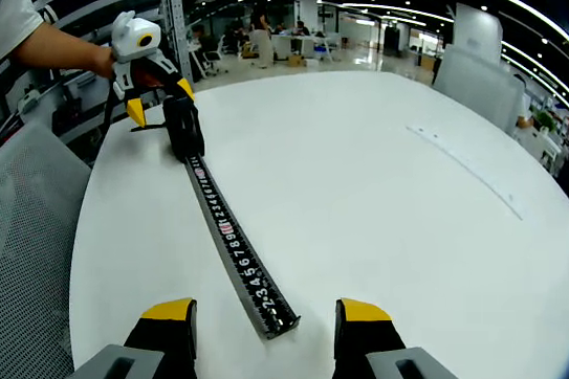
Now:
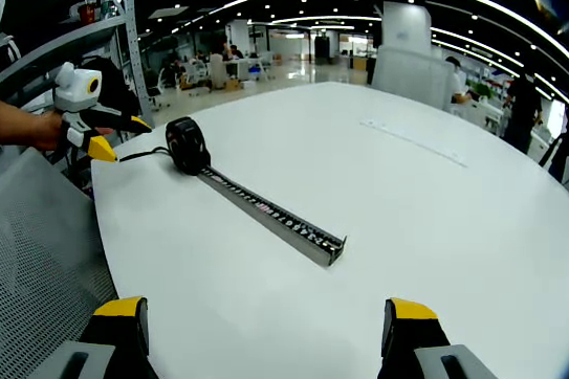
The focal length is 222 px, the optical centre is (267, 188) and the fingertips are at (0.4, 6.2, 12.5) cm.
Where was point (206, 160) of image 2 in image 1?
[199, 147]
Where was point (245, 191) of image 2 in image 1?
[220, 198]
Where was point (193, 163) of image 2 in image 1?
[182, 149]
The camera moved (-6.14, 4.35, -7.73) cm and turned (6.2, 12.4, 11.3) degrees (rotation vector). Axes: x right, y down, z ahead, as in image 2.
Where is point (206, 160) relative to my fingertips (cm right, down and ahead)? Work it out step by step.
Same point in image 1: (199, 147)
Lens distortion: small
Without the rotation = (199, 147) rotated by (-6.2, -12.4, -11.3) degrees = (138, 189)
Parallax in x = 138 - 206 = -68 px
Pixels from centre = 138 - 267 = -129 px
Depth = (focal length · move right - pixels from centre · move ahead) / parallax = (222 · (-6.14) - (-129) · (-7.73)) / (-68) = (-1363.08 - 997.17) / (-68) = -2360.25 / (-68) = 34.7 cm
Right of the camera ≈ -9.7 cm
Down from the camera ≈ -4.6 cm
Offset = (right, down, depth) - fingertips = (-9.7, -4.6, 34.7) - (0.4, 6.2, 12.5) = (-10.1, -10.8, 22.2) cm
Would the fingertips close on that exact spot? no
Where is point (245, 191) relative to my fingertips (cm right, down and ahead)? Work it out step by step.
Same point in image 1: (220, 198)
Lens distortion: small
Without the rotation = (220, 198) rotated by (-6.2, -12.4, -11.3) degrees = (171, 239)
Parallax in x = 171 - 245 = -74 px
Pixels from centre = 171 - 267 = -96 px
Depth = (focal length · move right - pixels from centre · move ahead) / parallax = (222 · (-6.14) - (-96) · (-7.73)) / (-74) = (-1363.08 - 742.08) / (-74) = -2105.16 / (-74) = 28.4 cm
Right of the camera = (x - centre x) · depth / focal length = (245 - 267) · 28.4 / 222 = -2.8 cm
Down from the camera = (y - centre y) · depth / focal length = (191 - 188) · 28.4 / 222 = 0.4 cm
Offset = (right, down, depth) - fingertips = (-2.8, 0.4, 28.4) - (0.4, 6.2, 12.5) = (-3.2, -5.8, 15.9) cm
Would the fingertips close on that exact spot? no
